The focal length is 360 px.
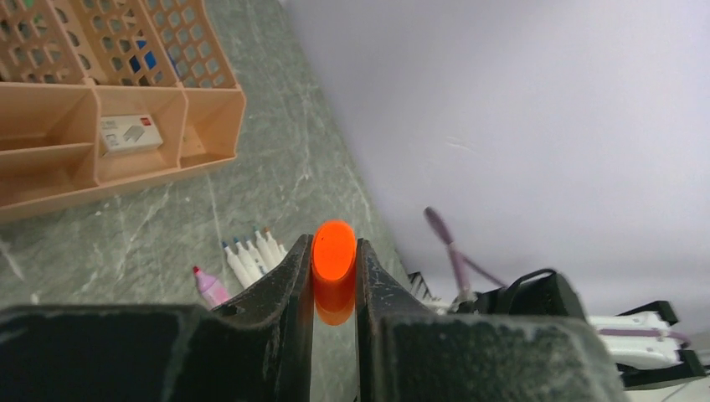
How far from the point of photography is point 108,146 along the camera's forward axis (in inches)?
11.81

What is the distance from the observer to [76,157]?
0.898ft

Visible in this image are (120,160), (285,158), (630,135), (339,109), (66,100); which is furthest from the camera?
(339,109)

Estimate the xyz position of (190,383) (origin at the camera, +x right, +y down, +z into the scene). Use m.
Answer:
(-0.017, 0.018, 0.036)

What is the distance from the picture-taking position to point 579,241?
2.329ft

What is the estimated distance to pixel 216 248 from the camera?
1.336 ft

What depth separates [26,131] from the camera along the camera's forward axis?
268mm

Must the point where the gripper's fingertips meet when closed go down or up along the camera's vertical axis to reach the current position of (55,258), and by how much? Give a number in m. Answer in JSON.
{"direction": "down", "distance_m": 0.025}

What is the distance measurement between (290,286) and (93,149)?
0.261m

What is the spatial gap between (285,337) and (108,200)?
335mm

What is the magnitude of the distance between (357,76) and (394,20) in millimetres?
136

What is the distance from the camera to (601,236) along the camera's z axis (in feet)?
2.275

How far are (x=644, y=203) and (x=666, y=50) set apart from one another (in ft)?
0.851

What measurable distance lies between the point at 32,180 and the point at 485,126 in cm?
69.0

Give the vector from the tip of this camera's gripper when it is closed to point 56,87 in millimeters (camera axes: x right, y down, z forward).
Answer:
(-193, -95, 89)

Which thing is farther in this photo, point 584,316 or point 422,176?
point 422,176

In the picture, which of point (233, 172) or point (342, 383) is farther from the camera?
point (342, 383)

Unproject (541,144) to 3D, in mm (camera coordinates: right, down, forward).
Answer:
(359, -113, 689)

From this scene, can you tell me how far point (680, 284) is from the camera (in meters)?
0.668

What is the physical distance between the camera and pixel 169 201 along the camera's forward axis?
378 mm

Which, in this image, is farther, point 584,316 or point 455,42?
point 455,42

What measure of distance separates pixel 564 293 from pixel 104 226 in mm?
410

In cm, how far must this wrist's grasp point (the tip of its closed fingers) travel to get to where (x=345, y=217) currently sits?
52.6

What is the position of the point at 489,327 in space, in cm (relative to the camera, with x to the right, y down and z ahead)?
(1.3, 1.2, 3.4)

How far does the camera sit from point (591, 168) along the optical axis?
26.29 inches

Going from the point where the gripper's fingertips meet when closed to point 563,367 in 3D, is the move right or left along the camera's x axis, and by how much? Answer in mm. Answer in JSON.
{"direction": "right", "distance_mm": 24}

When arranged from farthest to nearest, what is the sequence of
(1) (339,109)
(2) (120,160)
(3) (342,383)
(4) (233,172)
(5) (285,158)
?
(1) (339,109)
(5) (285,158)
(3) (342,383)
(4) (233,172)
(2) (120,160)
